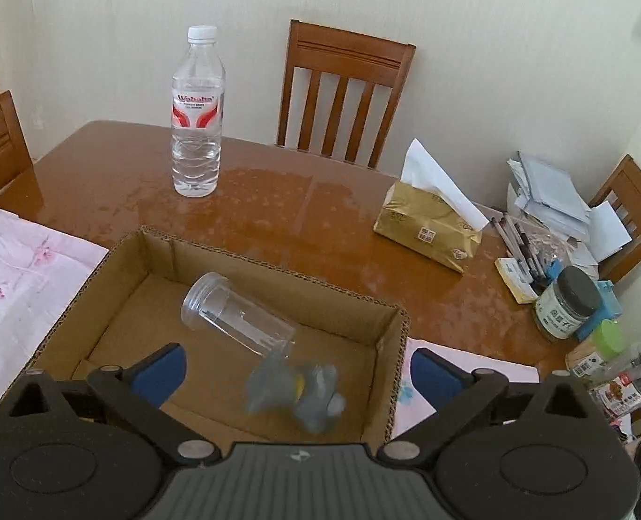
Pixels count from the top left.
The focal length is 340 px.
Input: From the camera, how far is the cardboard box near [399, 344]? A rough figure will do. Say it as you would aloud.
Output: Two hundred fifty millimetres
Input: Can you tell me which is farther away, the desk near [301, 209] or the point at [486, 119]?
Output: The point at [486, 119]
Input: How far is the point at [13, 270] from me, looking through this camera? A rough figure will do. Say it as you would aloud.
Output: Two hundred ninety millimetres
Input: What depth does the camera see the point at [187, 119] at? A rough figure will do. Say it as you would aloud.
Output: Three hundred fifty millimetres
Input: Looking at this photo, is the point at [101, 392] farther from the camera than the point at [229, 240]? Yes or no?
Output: No
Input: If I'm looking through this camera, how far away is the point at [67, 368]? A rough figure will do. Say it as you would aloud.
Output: Two hundred eighteen millimetres
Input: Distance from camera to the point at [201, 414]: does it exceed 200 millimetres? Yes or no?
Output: Yes
